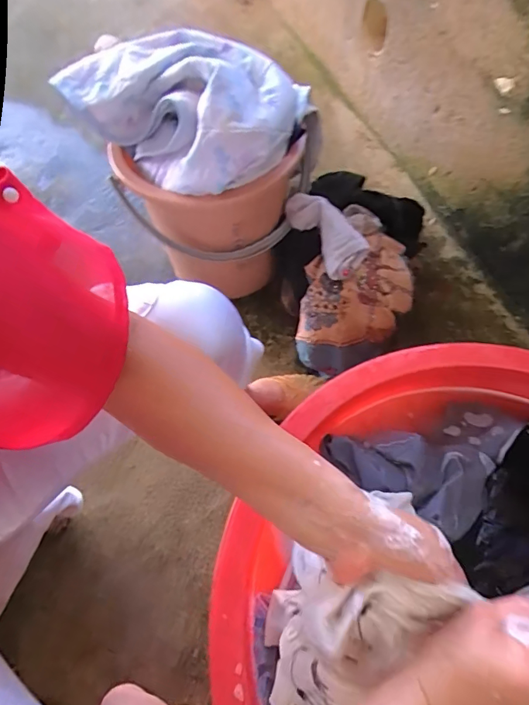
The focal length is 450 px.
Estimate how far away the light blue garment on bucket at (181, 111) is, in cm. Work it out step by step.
Opposite edges: (108, 36), (259, 176)
Actual size ≈ 28.4 cm
Size in pixels = √((259 - 108)² + (176 - 36)²) = 206 px
Depth = focal length × actual size / size in pixels = 450 × 28.4 / 206 = 62.0 cm
